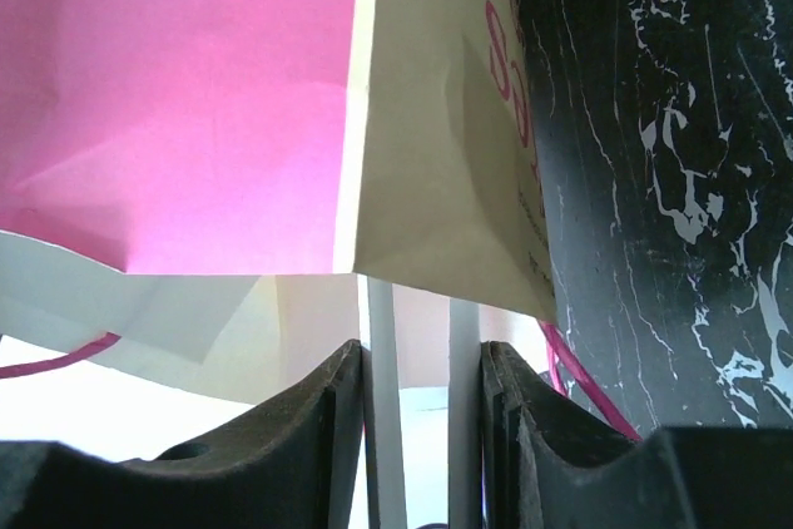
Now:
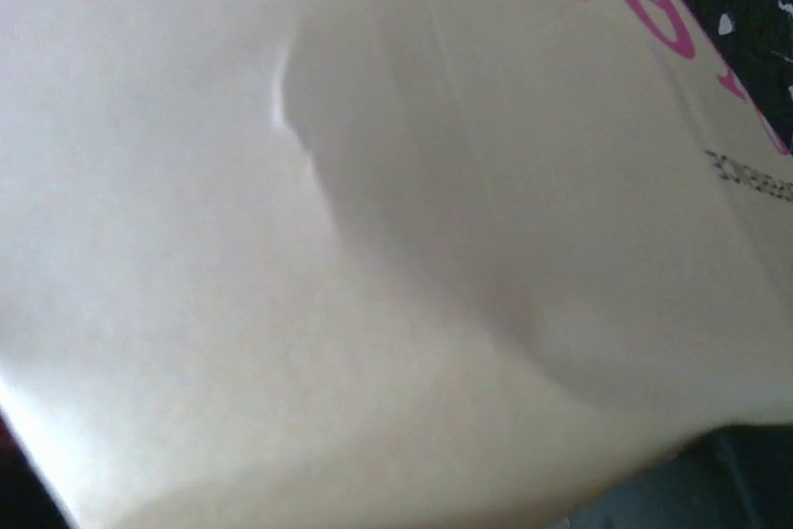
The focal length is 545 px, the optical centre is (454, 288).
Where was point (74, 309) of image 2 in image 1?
out of view
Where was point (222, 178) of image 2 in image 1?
out of view
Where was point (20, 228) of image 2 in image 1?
out of view
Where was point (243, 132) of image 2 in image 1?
out of view
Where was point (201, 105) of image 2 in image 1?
out of view
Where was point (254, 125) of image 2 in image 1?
out of view
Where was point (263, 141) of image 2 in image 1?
out of view
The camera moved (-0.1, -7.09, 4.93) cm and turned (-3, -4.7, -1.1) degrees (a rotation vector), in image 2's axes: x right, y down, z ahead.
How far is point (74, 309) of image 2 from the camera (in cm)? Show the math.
Match in image 1: out of view, so can't triangulate
Depth ~ 4.9 cm
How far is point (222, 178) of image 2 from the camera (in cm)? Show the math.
Match in image 1: out of view, so can't triangulate
Depth ~ 5.4 cm
